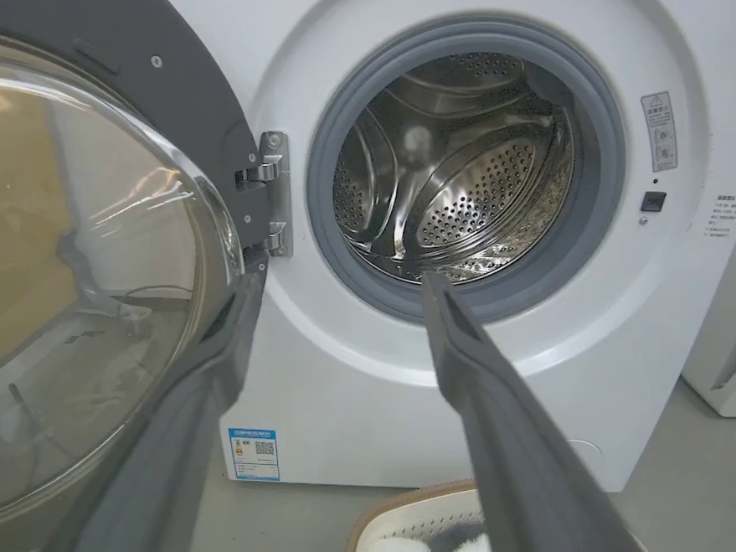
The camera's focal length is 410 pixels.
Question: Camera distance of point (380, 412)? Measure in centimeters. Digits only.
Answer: 55.7

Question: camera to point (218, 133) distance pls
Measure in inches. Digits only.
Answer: 12.8

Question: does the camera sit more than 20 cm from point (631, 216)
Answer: yes

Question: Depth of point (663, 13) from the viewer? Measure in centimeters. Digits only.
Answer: 35.3

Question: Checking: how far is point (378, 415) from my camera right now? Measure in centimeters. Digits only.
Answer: 56.0

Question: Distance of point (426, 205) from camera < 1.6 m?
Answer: yes

